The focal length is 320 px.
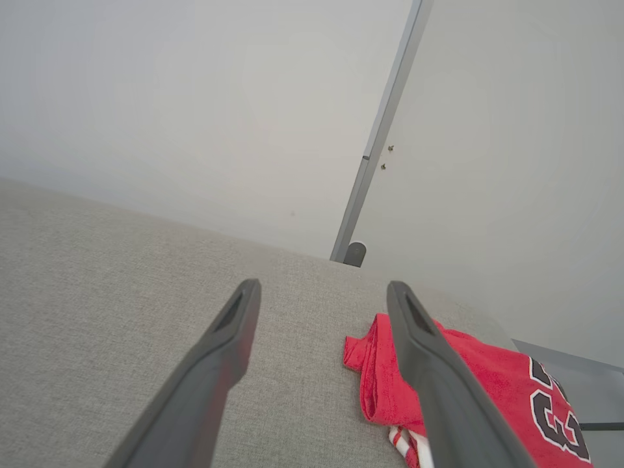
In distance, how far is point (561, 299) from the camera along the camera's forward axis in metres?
0.802

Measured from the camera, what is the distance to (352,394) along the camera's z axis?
277mm

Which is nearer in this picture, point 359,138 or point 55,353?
point 55,353

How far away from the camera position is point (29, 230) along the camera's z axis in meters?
0.341

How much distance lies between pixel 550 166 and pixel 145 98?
2.555 feet

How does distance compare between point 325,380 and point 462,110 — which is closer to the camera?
point 325,380

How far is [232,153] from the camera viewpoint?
1.943ft

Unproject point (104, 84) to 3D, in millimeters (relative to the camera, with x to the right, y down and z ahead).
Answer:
(-356, -256, 545)

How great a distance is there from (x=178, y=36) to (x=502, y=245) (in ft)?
2.522

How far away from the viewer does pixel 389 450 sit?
0.245 m

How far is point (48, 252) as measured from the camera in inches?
12.56

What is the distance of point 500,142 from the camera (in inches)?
24.12

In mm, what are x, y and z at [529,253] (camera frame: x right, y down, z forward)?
(510, 47, 736)

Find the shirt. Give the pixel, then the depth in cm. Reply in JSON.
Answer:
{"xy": [492, 381], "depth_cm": 27.5}

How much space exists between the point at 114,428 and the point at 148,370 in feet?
0.141

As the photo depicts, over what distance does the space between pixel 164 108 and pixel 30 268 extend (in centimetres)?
36.4

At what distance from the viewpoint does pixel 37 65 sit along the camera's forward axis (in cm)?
53.3

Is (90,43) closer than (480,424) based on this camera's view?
No
